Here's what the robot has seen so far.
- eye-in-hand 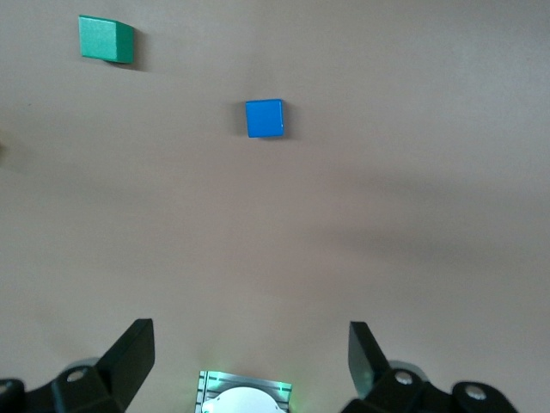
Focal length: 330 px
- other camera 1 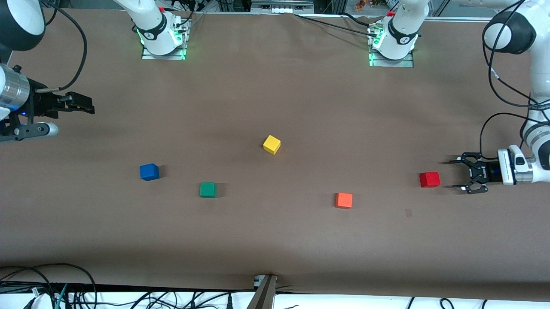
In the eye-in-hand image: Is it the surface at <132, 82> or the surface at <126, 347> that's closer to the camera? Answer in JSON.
{"result": "surface at <126, 347>"}
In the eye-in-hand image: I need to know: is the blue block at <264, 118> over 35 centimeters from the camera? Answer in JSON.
{"result": true}
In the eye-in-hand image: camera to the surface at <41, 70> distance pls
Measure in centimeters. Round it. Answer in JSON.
{"result_cm": 49}
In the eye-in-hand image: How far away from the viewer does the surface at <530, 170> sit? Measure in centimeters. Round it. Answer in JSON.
{"result_cm": 52}
